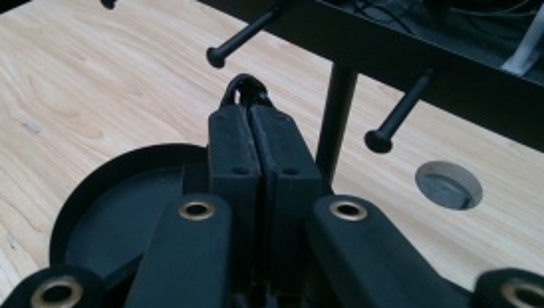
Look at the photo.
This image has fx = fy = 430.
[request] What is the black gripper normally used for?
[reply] It is used for grasping and holding objects.
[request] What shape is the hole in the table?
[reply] Round
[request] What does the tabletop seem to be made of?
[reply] Light wood or wood-look laminate
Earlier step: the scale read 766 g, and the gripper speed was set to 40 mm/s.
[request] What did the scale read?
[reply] 766 g
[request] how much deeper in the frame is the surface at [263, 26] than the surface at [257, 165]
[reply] 0.085 m
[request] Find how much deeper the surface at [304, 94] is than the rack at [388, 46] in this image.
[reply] 0.271 m
